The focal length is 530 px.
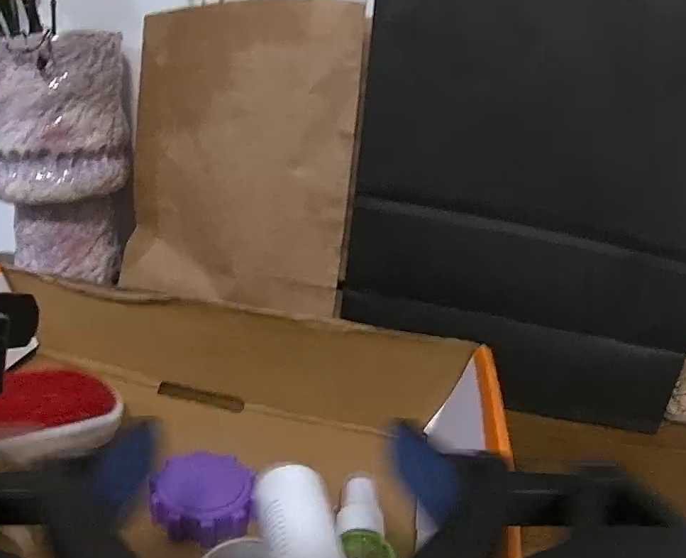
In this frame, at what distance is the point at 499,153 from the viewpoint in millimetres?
310

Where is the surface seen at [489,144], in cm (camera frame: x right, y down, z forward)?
(9.1, -8.3, 31.0)

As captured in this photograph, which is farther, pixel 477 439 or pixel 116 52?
pixel 116 52

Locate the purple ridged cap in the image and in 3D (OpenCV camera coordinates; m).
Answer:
(204, 497), at (-0.062, 0.100, 0.221)

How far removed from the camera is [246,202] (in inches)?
15.39

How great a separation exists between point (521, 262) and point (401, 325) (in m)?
0.091

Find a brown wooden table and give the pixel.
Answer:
(630,458)

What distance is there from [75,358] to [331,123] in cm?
24.8

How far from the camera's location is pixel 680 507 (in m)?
0.258

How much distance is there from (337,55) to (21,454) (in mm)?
325

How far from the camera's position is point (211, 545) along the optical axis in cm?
21.2

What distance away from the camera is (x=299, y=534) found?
10.6 centimetres

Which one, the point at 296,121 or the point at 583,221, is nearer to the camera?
the point at 583,221

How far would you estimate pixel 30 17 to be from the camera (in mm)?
350

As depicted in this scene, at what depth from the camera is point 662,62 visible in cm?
26.4

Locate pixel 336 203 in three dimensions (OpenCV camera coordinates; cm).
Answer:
(-0.4, -5.4, 37.7)

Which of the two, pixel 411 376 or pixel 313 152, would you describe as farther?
pixel 313 152

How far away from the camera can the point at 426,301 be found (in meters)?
0.348

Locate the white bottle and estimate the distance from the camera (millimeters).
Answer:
[296, 515], 111 millimeters

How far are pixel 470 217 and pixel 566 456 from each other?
0.165m
